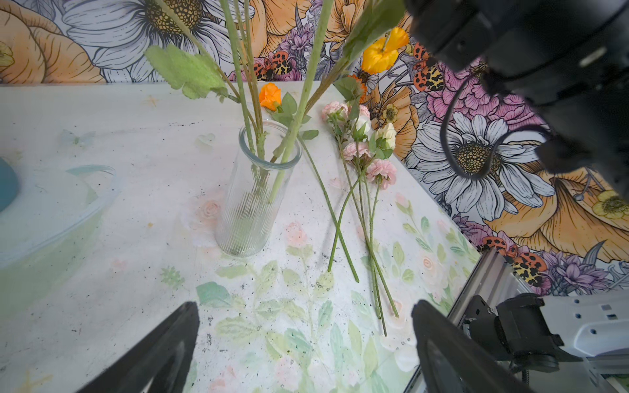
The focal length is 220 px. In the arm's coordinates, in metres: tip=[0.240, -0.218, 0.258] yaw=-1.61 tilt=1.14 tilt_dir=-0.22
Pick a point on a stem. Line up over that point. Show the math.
Stem: pixel (330, 209)
Spot straight below the gripper: (234, 348)
Error right in the image ≈ 0.157 m
Error up in the image ≈ 0.237 m
Image right, in the arm's axes = (cos(yaw), sin(yaw)) = (cos(-1.61), sin(-1.61)) = (-0.039, -0.999)
Image up, in the arm's axes = (-sin(yaw), cos(yaw)) = (0.999, -0.039)
Move = error right * image right + error up * image up = 0.157 * (-0.039, -0.999) + 0.237 * (0.999, -0.039) = (0.231, -0.166) m
Goal = tip + move = (0.240, -0.218) + (0.231, -0.166) = (0.471, -0.384) m
Distance to move = sqrt(0.231^2 + (-0.166)^2) = 0.284 m
Lined up already (within 0.02 m)? 0.284 >= 0.02, so no
